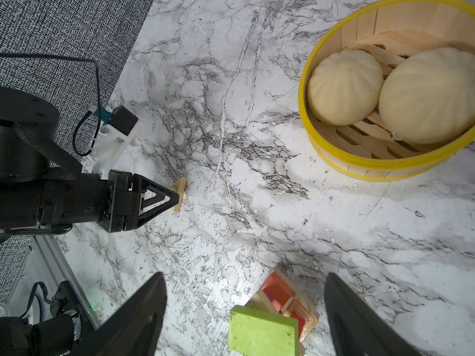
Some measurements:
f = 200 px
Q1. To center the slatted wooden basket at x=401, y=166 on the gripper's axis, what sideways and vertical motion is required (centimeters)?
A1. Right 13.5 cm, then up 1.4 cm

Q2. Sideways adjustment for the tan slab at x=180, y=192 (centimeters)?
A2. Left 11.0 cm

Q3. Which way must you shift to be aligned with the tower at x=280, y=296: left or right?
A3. Right

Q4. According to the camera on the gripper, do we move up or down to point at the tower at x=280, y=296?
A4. Down

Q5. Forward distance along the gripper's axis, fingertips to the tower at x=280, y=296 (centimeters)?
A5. Roughly 7.8 cm

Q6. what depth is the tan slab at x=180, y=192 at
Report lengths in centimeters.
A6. Roughly 34.6 cm

